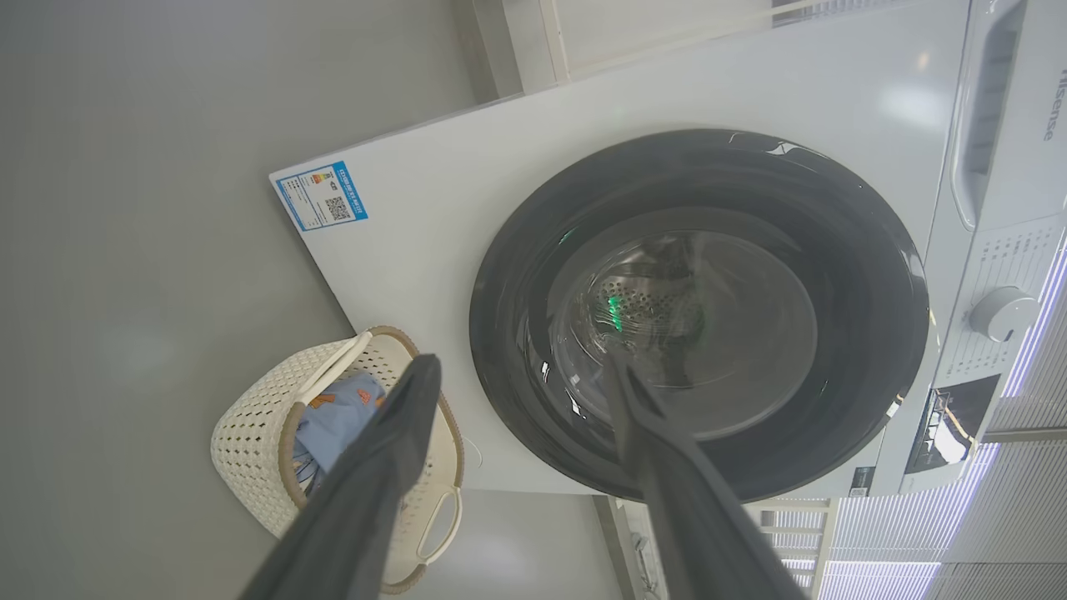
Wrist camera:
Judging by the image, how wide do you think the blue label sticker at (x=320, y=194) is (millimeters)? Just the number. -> 66
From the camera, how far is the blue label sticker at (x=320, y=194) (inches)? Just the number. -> 18.7
